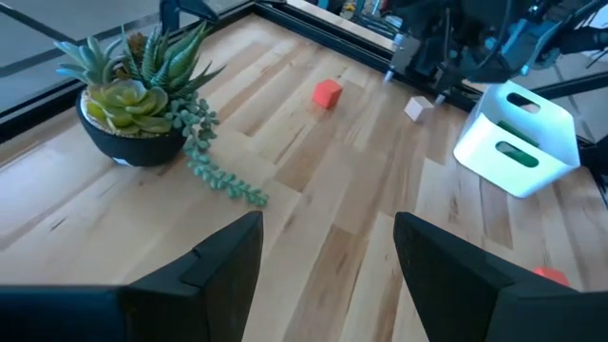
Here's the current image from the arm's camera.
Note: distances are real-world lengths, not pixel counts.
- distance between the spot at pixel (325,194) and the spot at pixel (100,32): 240 centimetres
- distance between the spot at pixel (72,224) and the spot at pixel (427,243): 29 centimetres
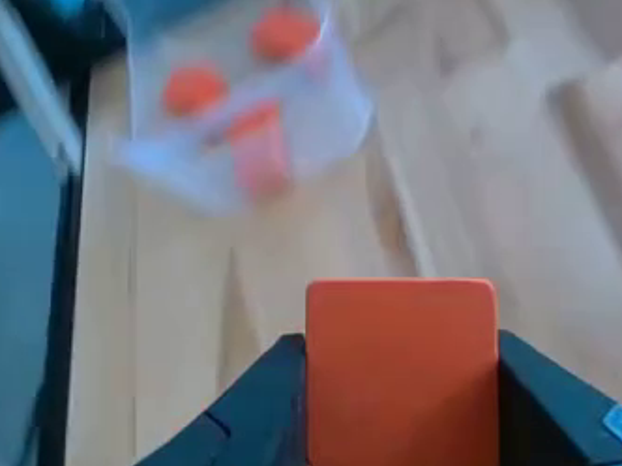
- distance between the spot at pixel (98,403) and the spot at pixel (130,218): 13 centimetres
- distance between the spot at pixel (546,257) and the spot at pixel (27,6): 43 centimetres
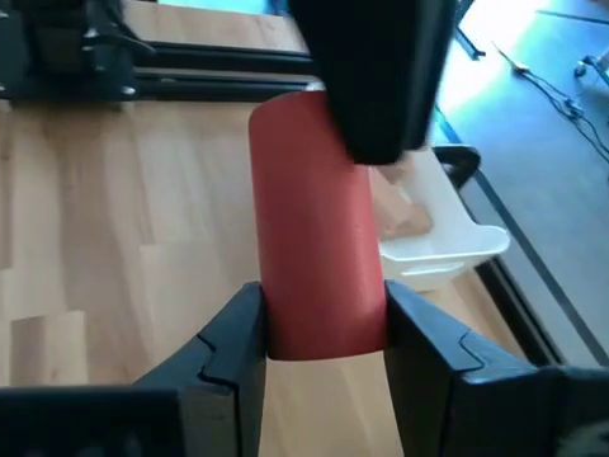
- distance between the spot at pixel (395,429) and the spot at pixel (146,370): 19 centimetres
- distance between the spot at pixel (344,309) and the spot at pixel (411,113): 4 centimetres
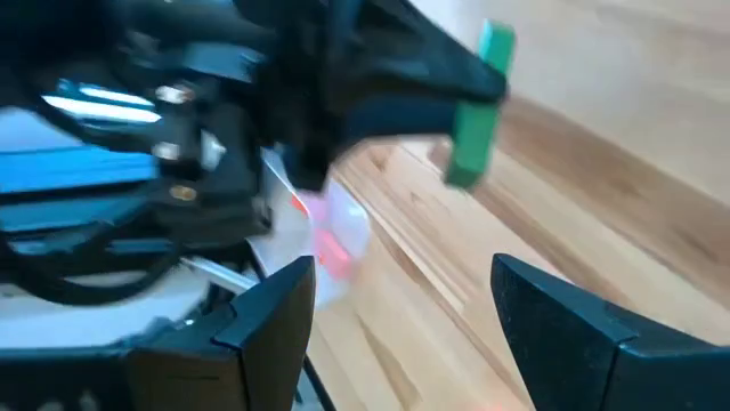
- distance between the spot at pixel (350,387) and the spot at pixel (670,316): 33 centimetres
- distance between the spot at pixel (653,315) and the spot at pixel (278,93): 24 centimetres
